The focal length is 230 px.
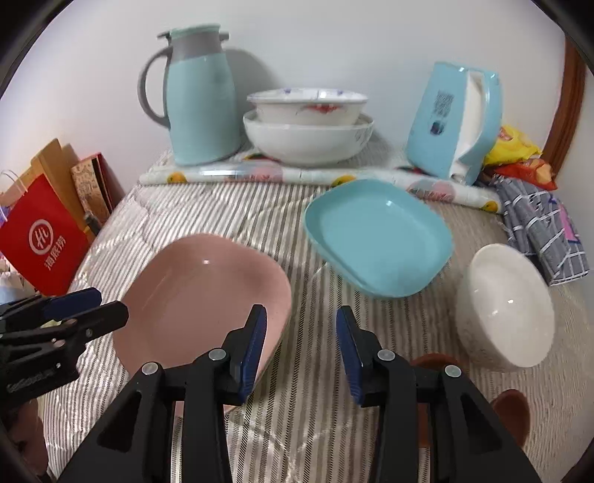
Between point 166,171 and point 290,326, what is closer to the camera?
point 290,326

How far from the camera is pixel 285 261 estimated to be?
222mm

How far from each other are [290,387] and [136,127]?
2.001 ft

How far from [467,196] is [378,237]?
18.0 centimetres

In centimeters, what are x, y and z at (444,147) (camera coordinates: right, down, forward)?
(21.7, -16.0, 26.9)

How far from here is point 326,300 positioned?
0.644 ft

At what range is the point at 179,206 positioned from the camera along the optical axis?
0.275 meters

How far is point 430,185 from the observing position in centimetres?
27.0

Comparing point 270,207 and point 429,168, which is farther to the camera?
point 429,168

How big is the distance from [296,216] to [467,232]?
23.4 cm

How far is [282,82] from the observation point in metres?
0.335

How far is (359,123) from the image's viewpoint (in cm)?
29.3

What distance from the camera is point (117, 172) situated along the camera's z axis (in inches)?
18.63

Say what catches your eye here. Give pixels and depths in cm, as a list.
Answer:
- striped bed (208, 208): 27.1 cm
- pink plate (201, 294): 19.2 cm

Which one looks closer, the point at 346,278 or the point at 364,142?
the point at 346,278

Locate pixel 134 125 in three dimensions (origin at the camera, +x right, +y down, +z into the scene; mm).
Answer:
(-405, -310, 377)

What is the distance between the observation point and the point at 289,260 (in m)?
0.222

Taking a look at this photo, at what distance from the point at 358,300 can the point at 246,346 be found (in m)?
0.136
